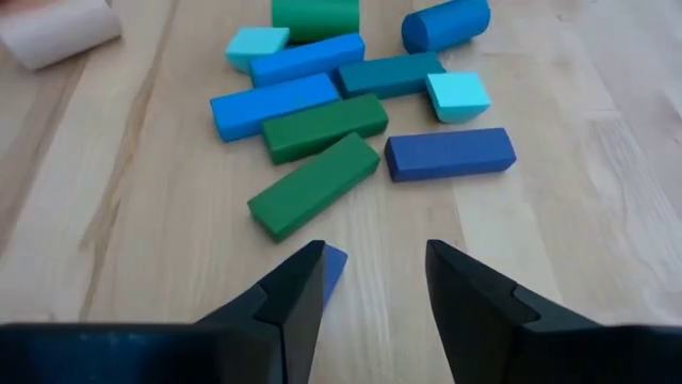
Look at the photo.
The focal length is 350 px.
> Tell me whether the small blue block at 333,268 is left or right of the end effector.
From what I can see, left.
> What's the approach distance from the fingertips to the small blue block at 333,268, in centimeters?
It's 5.1 centimeters.
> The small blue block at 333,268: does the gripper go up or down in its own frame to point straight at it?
Shift down.
